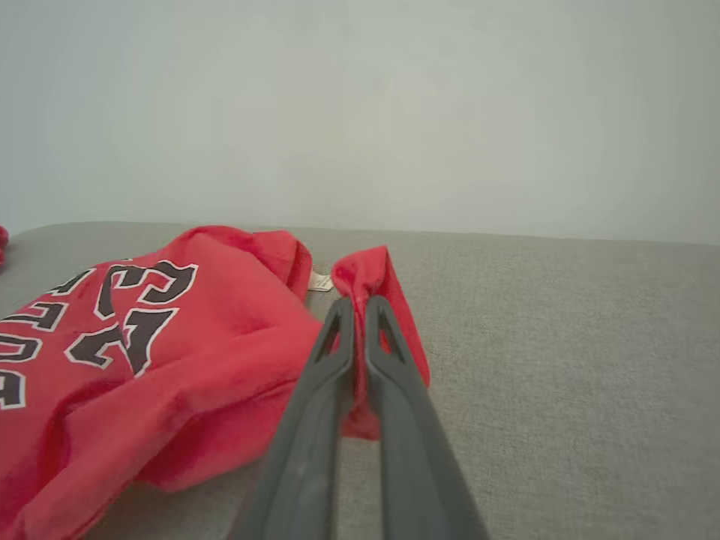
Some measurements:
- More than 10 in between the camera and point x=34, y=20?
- Yes
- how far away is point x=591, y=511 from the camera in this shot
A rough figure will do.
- 6 in
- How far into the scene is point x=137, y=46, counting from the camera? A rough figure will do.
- 23 in
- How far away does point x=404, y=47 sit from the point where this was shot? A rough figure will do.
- 19 in
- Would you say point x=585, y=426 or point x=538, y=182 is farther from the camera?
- Point x=538, y=182
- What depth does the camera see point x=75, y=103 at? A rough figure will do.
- 27 in
